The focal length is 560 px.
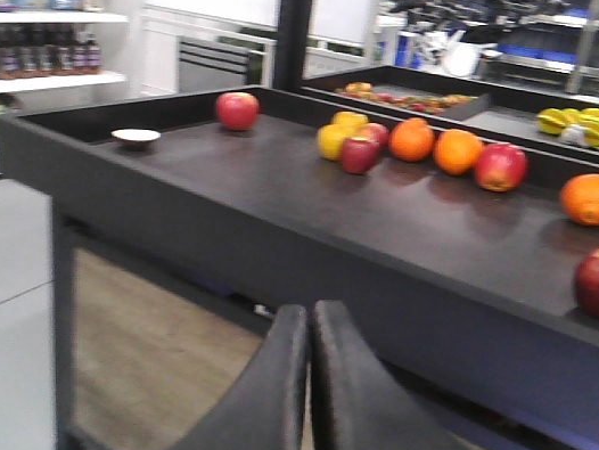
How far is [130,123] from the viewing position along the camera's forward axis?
118.4 centimetres

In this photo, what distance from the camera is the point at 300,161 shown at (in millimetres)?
1172

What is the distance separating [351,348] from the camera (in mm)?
111

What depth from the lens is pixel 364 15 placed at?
2.04 metres

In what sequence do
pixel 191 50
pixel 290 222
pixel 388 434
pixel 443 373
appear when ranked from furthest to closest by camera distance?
pixel 191 50
pixel 290 222
pixel 443 373
pixel 388 434

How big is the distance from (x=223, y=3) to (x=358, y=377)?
260.2 cm

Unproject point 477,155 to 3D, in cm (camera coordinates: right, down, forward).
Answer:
(37.1, -14.5, 116.5)

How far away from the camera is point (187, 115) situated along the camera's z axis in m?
1.31

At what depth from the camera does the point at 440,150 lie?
3.922ft

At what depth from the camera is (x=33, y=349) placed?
1612 millimetres

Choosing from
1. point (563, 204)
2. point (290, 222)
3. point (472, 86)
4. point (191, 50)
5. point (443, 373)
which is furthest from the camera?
point (191, 50)

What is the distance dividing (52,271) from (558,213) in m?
0.96

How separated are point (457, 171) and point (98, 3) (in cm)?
261.0

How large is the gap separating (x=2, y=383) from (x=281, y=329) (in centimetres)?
159.6

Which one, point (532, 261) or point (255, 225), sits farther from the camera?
point (532, 261)

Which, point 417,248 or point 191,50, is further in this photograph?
point 191,50

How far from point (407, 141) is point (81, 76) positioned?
2.31m

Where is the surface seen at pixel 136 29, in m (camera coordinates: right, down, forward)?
(-0.871, -1.045, 2.994)

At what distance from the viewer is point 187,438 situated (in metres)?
0.08

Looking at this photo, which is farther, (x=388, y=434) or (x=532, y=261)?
(x=532, y=261)

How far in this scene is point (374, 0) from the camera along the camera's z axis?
204.6 centimetres

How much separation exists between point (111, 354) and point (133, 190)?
410mm

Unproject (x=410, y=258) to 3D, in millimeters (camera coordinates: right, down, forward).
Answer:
(157, 47, 801)
